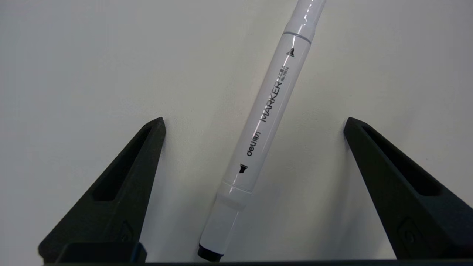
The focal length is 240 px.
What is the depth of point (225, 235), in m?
0.117
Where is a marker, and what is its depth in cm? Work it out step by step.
Pixel: (237, 186)
Opposite edges: (246, 122), (275, 133)
Span in pixels = √((275 − 246)² + (133 − 122)²) = 31 px
Actual span ≈ 1.6 cm
Distance = focal length × actual span / span in pixels = 240 × 1.6 / 31 = 12.4 cm
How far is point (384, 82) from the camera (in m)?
0.133
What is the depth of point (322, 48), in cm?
13.5
